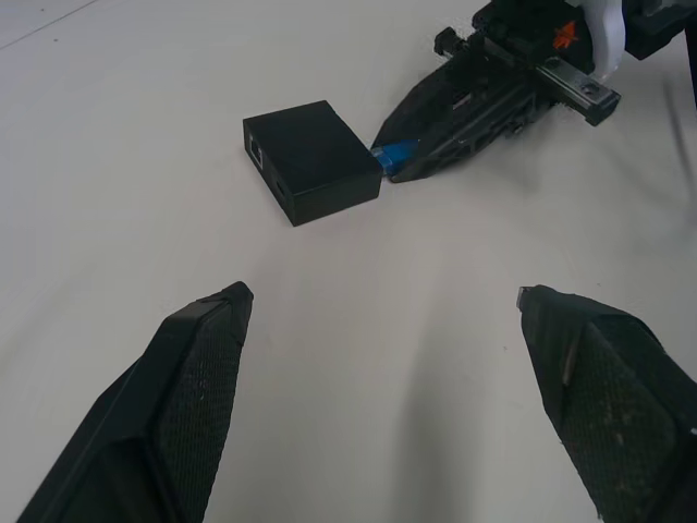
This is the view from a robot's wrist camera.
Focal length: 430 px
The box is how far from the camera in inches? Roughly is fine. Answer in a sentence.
As far as I can tell, the box is 7 inches from the camera.
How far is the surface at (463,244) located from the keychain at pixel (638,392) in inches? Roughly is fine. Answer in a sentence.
I can't tell, because I don't see any keychain.
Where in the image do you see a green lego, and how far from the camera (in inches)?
I don't see a green lego.
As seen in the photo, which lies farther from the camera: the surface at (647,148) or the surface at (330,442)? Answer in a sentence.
When the surface at (647,148) and the surface at (330,442) are compared by camera distance, the farther is the surface at (647,148).
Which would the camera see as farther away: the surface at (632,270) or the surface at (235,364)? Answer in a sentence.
In this photo, of the surface at (632,270) and the surface at (235,364), the more distant one is the surface at (632,270).
